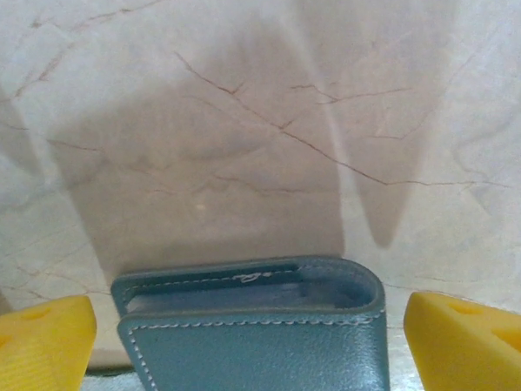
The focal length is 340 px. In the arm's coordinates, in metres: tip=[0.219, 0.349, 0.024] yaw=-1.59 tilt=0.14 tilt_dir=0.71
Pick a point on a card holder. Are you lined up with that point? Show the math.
Card holder: at (296, 323)
Going straight down, the gripper lands at: (248, 312)
Offset right in the picture ≈ 0.013 m
Offset up in the picture ≈ 0.003 m
Picture right, in the arm's axes = (cos(yaw), sin(yaw)) = (cos(-1.59), sin(-1.59)) = (-0.019, -1.000)
Picture up, in the arm's axes = (-sin(yaw), cos(yaw)) = (1.000, -0.019)
Move = offset right × picture right + offset up × picture up = 0.013 × (-0.019, -1.000) + 0.003 × (1.000, -0.019) = (0.003, -0.013) m
New position = tip + move = (0.219, 0.349) + (0.003, -0.013) = (0.222, 0.336) m
Length of the move = √(0.003² + (-0.013)²) = 0.013 m
Lined up (within 0.02 m)? 0.013 < 0.02, so yes
